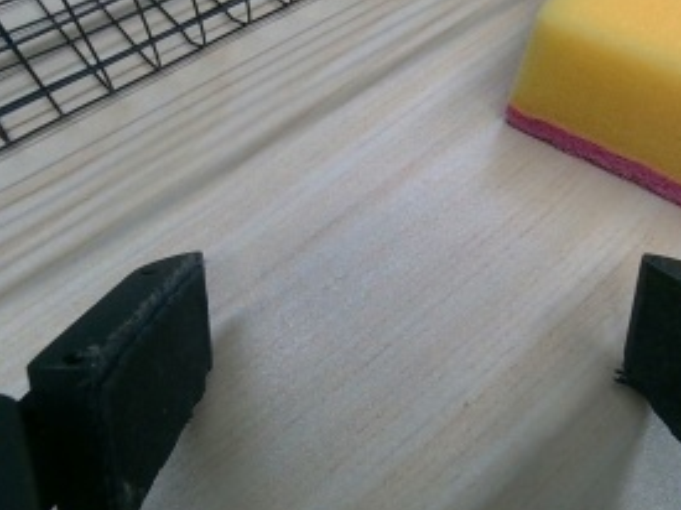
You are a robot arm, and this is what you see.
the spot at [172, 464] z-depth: 0.100 meters
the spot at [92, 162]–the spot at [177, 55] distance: 0.038 meters
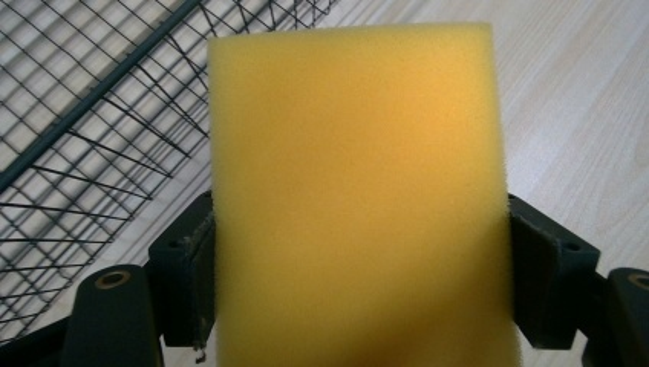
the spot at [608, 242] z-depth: 0.168 meters
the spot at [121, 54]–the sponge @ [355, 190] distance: 0.167 meters
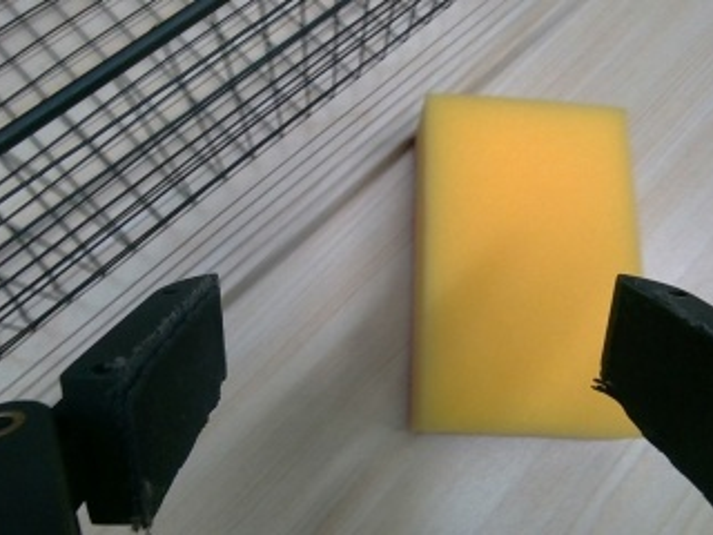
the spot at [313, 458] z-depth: 0.160 meters
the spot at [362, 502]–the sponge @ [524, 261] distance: 0.094 meters
